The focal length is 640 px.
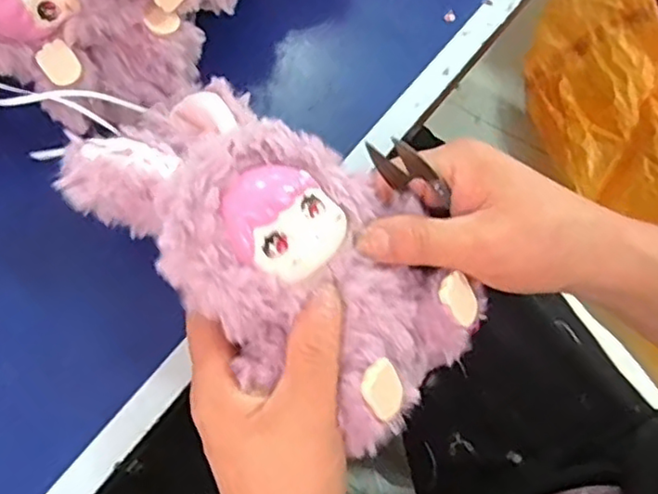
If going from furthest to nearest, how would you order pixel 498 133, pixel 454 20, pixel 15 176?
pixel 498 133 → pixel 454 20 → pixel 15 176

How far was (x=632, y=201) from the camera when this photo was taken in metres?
0.879

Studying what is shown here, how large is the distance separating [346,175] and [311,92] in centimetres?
14.9

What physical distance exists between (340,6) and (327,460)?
12.68 inches

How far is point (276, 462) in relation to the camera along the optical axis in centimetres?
26.4

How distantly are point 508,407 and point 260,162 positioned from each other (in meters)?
0.288

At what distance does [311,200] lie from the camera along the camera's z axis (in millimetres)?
290

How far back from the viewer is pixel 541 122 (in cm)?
99.9

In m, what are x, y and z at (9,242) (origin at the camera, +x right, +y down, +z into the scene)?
(-0.190, -0.002, 0.383)

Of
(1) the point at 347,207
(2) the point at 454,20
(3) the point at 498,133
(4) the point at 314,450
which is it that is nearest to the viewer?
(4) the point at 314,450

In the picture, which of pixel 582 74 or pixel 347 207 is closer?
pixel 347 207

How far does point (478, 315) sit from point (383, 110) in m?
0.182

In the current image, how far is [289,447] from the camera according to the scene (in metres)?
0.264

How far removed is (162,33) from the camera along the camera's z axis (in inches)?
14.72

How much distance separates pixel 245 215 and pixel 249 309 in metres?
0.040

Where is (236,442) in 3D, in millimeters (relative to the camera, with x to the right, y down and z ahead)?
(-39, 82, 271)

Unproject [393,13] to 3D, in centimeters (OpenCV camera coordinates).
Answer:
(4.6, -16.5, 45.4)

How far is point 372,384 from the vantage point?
0.881 ft

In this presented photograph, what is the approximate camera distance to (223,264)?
277 millimetres

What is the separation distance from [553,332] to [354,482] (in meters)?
0.462

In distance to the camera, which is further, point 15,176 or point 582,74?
point 582,74

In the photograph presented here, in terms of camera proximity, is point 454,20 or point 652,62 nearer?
point 454,20

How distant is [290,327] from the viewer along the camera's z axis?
0.925ft
